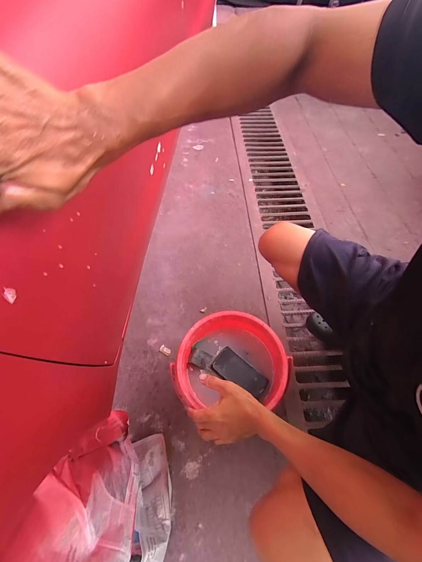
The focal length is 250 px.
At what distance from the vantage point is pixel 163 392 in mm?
746

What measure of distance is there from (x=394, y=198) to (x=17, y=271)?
148.8cm

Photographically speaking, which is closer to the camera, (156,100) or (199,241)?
(156,100)

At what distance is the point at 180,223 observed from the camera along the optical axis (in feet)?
3.611

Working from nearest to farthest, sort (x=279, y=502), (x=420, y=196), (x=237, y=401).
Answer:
(x=279, y=502), (x=237, y=401), (x=420, y=196)

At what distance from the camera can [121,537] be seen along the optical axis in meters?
0.409

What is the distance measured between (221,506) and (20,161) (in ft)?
2.533

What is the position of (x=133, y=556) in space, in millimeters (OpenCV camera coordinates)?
(-146, 518, 464)

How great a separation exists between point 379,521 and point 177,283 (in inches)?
30.65

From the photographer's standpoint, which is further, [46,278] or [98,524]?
[98,524]

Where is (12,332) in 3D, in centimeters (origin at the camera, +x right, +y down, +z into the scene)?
(-19.2, 5.0, 23.9)

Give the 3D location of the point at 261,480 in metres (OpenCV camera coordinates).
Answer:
(0.125, 0.494, 0.611)

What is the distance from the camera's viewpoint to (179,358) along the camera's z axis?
0.566m

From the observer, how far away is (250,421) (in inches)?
17.65

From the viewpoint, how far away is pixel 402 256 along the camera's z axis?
0.989 meters

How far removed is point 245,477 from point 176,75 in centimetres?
79.3

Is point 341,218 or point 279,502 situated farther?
point 341,218

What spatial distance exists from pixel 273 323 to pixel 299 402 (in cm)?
24.5

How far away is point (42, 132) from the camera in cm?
19.2

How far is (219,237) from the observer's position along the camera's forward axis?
41.13 inches

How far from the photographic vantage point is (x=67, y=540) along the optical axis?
0.325 metres

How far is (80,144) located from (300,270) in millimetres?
510

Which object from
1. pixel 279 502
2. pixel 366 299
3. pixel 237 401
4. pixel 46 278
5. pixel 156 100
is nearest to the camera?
pixel 156 100
